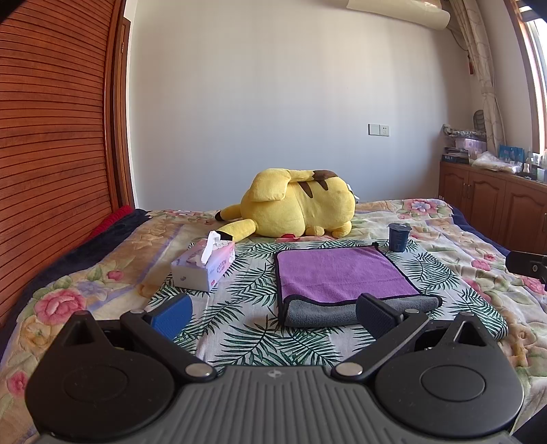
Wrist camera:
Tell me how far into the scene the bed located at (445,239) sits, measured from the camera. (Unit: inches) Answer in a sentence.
Seen from the camera, the bed located at (445,239) lies at a depth of 29.4 in.
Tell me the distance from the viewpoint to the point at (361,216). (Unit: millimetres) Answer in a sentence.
The point at (361,216) appears at a camera distance of 1011 mm.
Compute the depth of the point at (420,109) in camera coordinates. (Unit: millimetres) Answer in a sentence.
Along the camera's viewing axis, the point at (420,109) is 1575 mm out.
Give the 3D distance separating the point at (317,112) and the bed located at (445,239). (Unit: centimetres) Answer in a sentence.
The point at (317,112) and the bed located at (445,239) are 128.5 cm apart.
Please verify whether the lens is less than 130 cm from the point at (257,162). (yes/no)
No.
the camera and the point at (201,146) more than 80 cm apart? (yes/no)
Yes.
